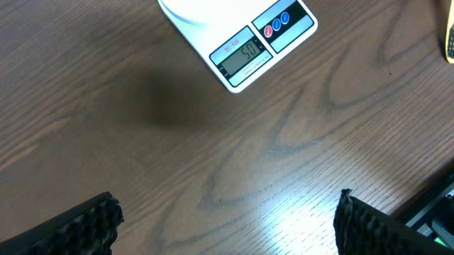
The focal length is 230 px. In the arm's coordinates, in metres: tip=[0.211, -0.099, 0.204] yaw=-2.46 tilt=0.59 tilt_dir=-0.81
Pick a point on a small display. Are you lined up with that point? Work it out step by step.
Small display: at (244, 54)
Where the gripper would land: (236, 174)
Offset right in the image ≈ 0.010 m
Offset up in the image ≈ 0.157 m
Image right, in the arm's axes = (cos(yaw), sin(yaw)) = (cos(-2.46), sin(-2.46)) = (-0.777, -0.630)
Image up, in the arm's axes = (-sin(yaw), cos(yaw)) = (0.630, -0.777)
Move = offset right × image right + offset up × image up = 0.010 × (-0.777, -0.630) + 0.157 × (0.630, -0.777) = (0.091, -0.128) m
Goal = tip + move = (0.211, -0.099) + (0.091, -0.128) = (0.302, -0.227) m
Length of the move = √(0.091² + (-0.128)²) = 0.157 m
Lined up (within 0.02 m)? 0.157 ≥ 0.02, so no
